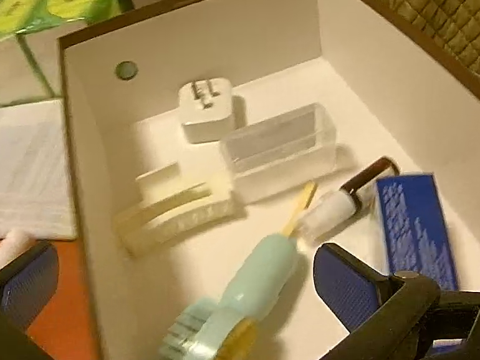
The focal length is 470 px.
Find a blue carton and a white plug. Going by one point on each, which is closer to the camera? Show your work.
Blue carton: pixel (413, 228), depth ≈ 23.6 cm
White plug: pixel (206, 110), depth ≈ 40.7 cm
Depths: 23.6 < 40.7
Closer: blue carton
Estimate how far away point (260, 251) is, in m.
0.296
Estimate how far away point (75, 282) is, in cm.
34.6
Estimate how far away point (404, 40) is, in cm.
29.8
